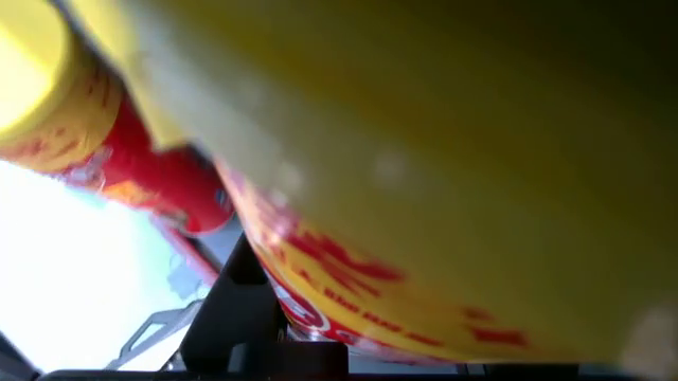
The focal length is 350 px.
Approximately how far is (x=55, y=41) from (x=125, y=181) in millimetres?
83

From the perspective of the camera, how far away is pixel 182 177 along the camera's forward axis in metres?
0.252

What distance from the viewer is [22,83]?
0.144 m

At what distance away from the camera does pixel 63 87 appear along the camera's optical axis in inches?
5.73

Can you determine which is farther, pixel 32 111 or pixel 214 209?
pixel 214 209

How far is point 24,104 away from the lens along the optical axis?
0.465 feet

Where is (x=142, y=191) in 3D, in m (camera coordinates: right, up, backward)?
(-0.126, -0.001, -0.225)

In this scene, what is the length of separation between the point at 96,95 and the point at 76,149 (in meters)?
0.029

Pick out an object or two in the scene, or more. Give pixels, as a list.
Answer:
- chip can [425, 159]

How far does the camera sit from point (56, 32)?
149 mm

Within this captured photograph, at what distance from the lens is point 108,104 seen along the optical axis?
6.57 inches

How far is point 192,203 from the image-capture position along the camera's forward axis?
278mm

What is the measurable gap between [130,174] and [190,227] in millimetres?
111

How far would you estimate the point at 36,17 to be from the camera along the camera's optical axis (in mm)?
151

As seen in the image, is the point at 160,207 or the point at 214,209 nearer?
the point at 160,207

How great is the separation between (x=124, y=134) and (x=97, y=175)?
0.027 meters

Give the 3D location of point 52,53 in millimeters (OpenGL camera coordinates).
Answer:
(-120, 58, -146)

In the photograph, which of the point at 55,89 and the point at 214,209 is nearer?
the point at 55,89
